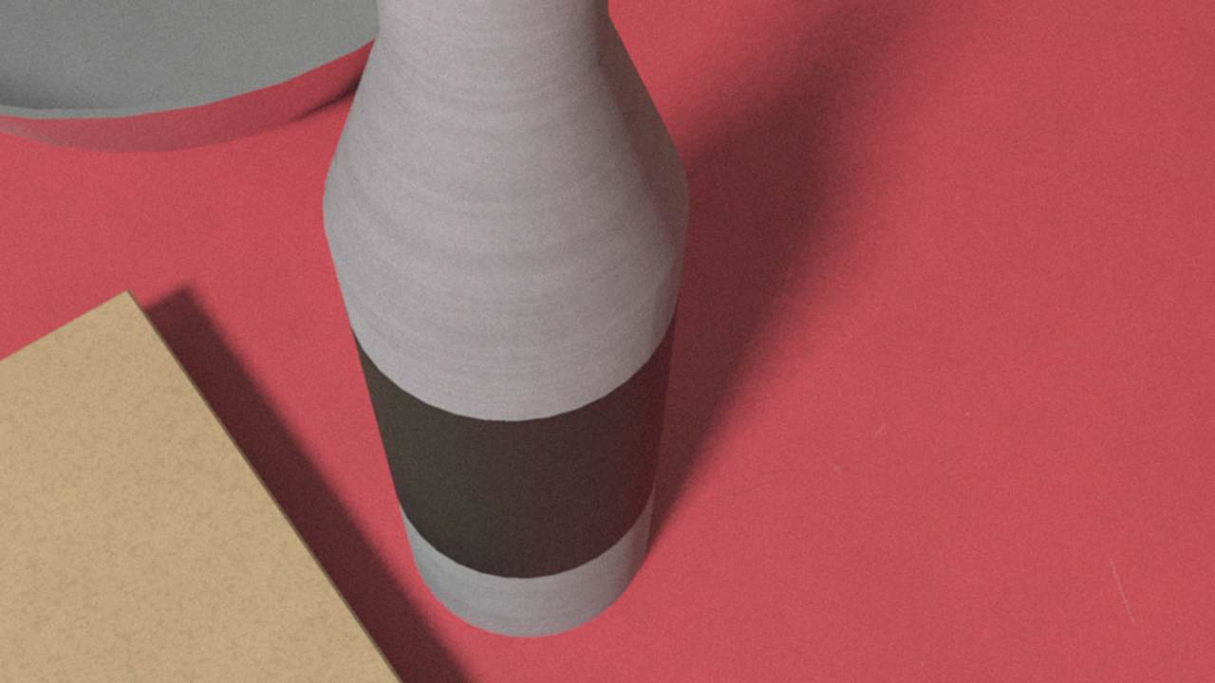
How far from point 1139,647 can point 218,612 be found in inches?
8.53

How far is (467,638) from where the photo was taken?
33.4 centimetres

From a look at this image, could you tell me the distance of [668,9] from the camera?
1.431ft

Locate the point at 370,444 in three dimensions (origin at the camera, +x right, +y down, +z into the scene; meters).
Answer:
(-0.061, 0.026, 0.359)

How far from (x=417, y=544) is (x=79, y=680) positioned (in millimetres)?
78

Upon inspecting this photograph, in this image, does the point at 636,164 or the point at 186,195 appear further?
the point at 186,195

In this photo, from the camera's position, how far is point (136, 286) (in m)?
0.38

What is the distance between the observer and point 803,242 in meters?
0.39

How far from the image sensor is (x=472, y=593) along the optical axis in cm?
31.5

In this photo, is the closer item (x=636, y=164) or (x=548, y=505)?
(x=636, y=164)

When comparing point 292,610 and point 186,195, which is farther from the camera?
point 186,195

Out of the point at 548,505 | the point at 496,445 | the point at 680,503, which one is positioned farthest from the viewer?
the point at 680,503

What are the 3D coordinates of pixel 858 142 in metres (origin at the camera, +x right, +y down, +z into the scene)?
(0.074, -0.058, 0.411)

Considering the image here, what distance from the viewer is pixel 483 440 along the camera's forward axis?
0.24 meters

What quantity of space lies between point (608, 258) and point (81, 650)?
172mm

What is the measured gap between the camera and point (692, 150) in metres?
0.41

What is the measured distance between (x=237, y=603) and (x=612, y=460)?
10.5 centimetres

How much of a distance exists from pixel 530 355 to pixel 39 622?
161 mm

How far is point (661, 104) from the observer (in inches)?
16.42

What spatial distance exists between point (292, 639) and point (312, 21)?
0.20m

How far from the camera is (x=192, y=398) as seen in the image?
34.0 centimetres

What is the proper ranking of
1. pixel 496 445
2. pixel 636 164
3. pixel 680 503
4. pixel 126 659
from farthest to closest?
pixel 680 503 > pixel 126 659 > pixel 496 445 > pixel 636 164

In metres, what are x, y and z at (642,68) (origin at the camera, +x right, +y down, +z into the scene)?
(0.010, -0.083, 0.424)
